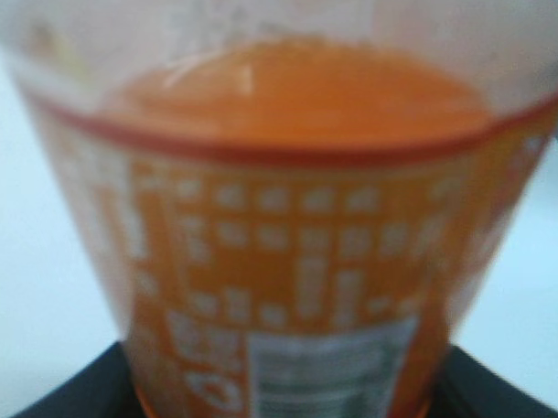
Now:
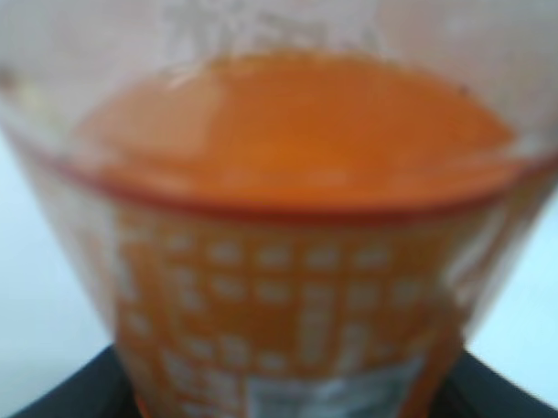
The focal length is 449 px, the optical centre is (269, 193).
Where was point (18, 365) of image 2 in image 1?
[55, 344]
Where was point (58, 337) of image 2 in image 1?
[92, 319]
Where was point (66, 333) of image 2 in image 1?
[100, 316]
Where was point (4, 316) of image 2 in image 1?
[40, 300]
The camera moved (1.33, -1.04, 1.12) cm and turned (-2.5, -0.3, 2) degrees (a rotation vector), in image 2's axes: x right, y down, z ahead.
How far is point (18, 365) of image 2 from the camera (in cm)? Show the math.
Match in image 1: (55, 344)
Lens distortion: small
With the camera's turn undone = (55, 344) rotated by (2.5, 0.3, -2) degrees = (66, 329)
Shift in x = 66 - 18 = 48 px
Pixels from centre = 66 - 269 = -203 px
Depth = (focal length * move right - pixels from centre * move ahead) / shift = (449 * 1.33 - (-203) * 1.12) / 48 = (597.17 - (-227.36)) / 48 = 824.53 / 48 = 17.2 cm
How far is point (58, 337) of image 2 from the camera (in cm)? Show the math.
Match in image 1: (92, 319)
Lens distortion: small
With the camera's turn undone = (92, 319) rotated by (2.5, 0.3, -2) degrees = (101, 304)
Shift in x = 101 - 58 = 43 px
Pixels from centre = 101 - 269 = -168 px
Depth = (focal length * move right - pixels from centre * move ahead) / shift = (449 * 1.33 - (-168) * 1.12) / 43 = (597.17 - (-188.16)) / 43 = 785.33 / 43 = 18.3 cm
